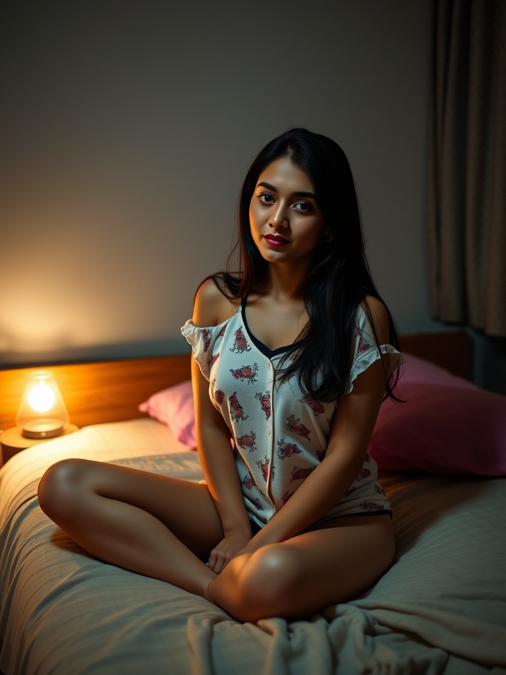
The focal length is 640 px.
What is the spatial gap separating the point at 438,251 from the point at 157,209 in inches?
47.2

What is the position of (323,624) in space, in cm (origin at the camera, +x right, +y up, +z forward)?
(12, -49, 109)

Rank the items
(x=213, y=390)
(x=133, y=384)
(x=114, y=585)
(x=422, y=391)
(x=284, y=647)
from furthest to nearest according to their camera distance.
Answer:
1. (x=133, y=384)
2. (x=422, y=391)
3. (x=213, y=390)
4. (x=114, y=585)
5. (x=284, y=647)

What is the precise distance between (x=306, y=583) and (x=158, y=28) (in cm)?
187

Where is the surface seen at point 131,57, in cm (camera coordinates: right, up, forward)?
(-41, 95, 215)

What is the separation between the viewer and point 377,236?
2.64 meters

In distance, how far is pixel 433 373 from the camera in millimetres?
2260

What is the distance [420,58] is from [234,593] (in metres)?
2.26

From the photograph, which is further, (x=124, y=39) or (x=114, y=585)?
(x=124, y=39)

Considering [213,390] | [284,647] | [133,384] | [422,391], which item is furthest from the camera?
[133,384]

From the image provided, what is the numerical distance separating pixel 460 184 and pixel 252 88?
915 mm

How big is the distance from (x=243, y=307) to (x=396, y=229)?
4.58 feet

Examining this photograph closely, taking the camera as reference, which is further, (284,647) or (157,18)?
(157,18)

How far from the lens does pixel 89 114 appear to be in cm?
213

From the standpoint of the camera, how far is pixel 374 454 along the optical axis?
1.75 m

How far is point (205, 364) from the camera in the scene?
147 cm

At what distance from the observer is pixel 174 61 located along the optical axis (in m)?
2.21

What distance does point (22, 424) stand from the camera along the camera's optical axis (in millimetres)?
2035

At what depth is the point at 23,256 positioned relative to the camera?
2.12 m

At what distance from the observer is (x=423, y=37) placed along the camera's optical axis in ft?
8.42

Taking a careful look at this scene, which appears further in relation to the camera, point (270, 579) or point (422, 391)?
point (422, 391)

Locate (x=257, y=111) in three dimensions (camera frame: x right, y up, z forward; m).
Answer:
(0.02, 0.84, 2.36)

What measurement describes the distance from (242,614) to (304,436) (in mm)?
381
